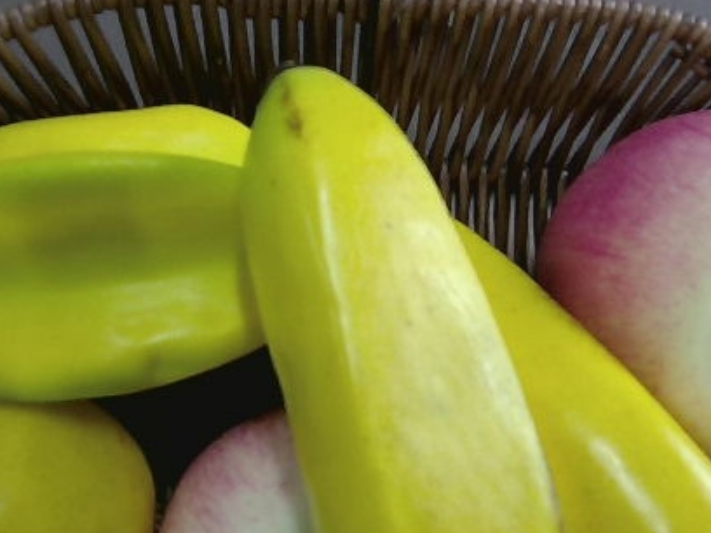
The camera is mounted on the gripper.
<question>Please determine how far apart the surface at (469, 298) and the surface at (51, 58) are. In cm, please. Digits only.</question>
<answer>12.2</answer>
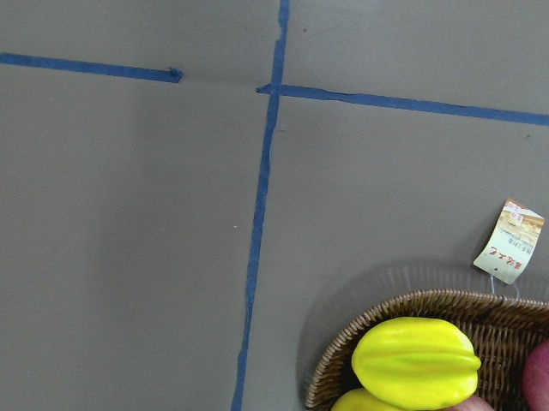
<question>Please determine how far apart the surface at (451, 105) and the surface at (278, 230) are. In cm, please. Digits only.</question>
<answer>20.0</answer>
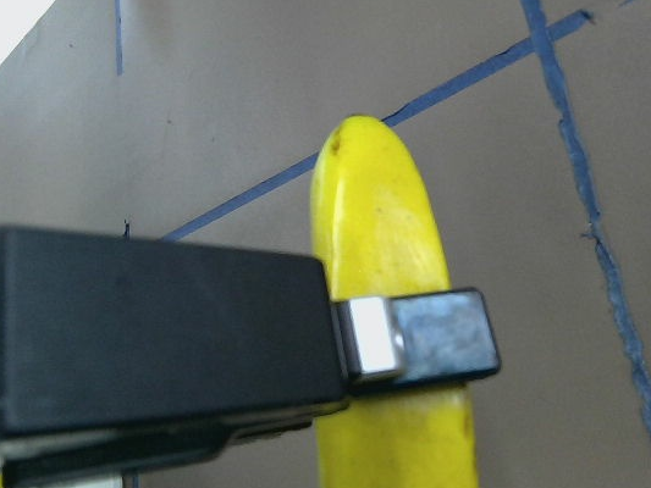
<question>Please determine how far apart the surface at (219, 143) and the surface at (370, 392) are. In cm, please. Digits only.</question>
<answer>39.0</answer>
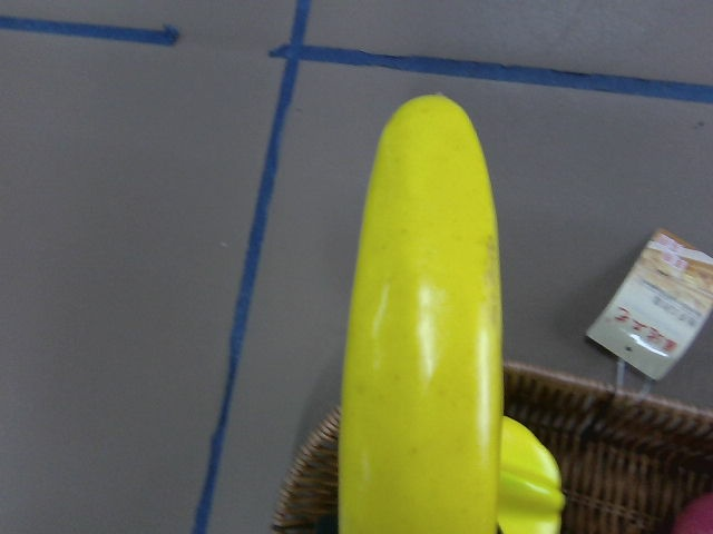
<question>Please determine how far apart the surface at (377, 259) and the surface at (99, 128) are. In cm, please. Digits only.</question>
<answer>31.6</answer>
